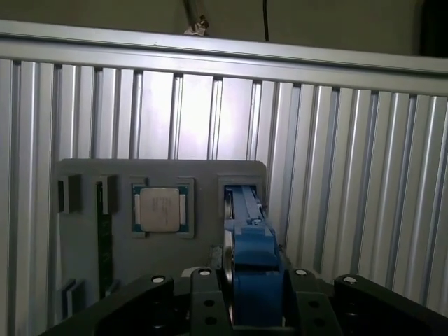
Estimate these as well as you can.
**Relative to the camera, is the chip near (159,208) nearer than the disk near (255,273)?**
no

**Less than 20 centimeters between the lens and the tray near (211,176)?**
no

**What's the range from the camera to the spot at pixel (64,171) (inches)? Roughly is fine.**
10 inches from the camera.

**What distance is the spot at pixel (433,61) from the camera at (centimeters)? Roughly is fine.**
27 centimeters or so.

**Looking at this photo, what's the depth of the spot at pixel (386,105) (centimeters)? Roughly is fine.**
Around 27 centimeters.

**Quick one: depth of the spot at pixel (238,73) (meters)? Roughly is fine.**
The camera is 0.26 meters from the spot at pixel (238,73).

